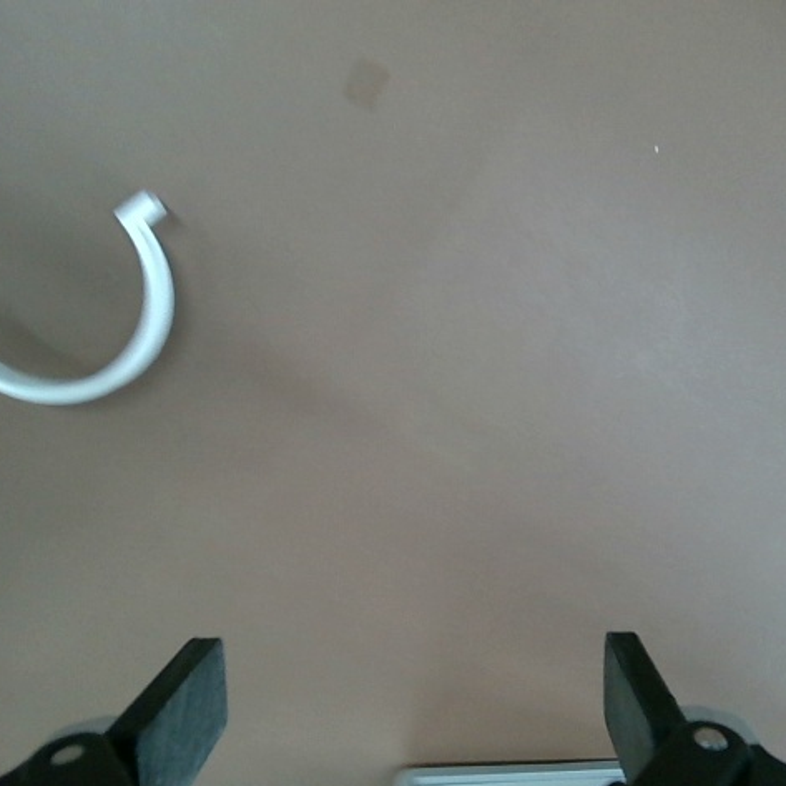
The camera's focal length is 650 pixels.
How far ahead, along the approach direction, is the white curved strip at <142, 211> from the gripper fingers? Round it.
29 centimeters forward.
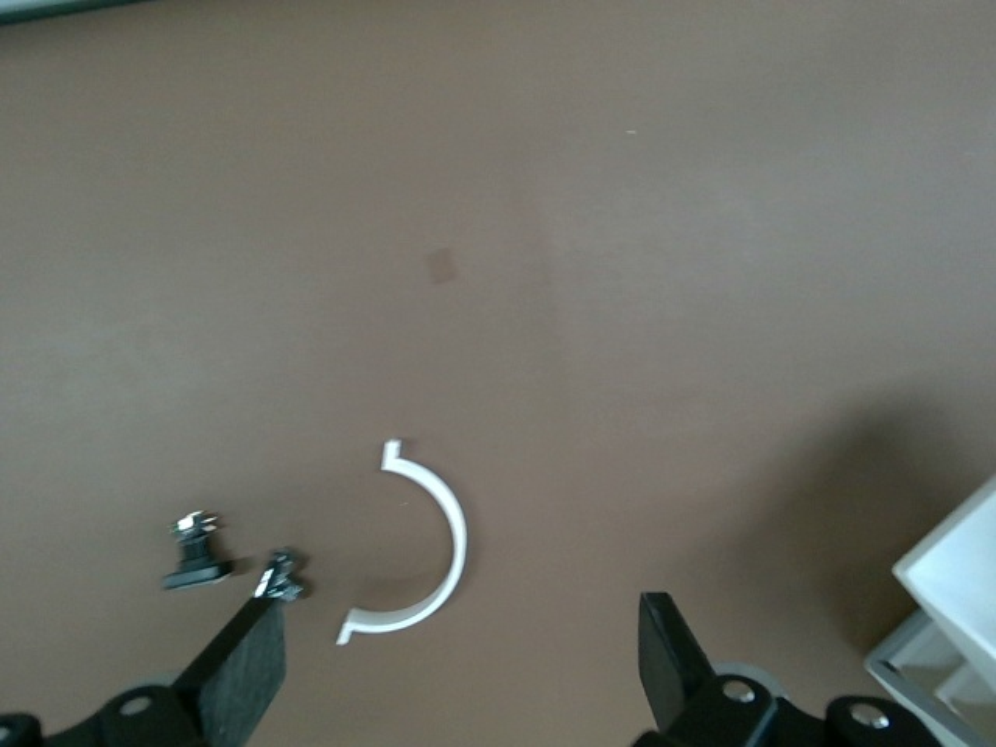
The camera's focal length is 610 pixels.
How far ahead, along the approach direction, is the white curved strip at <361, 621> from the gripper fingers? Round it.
37 centimeters forward.
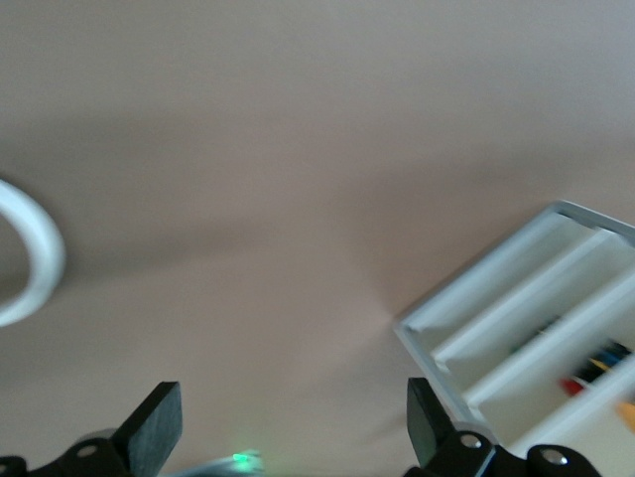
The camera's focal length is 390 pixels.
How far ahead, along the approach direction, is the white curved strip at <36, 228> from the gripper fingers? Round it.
20 centimeters forward.
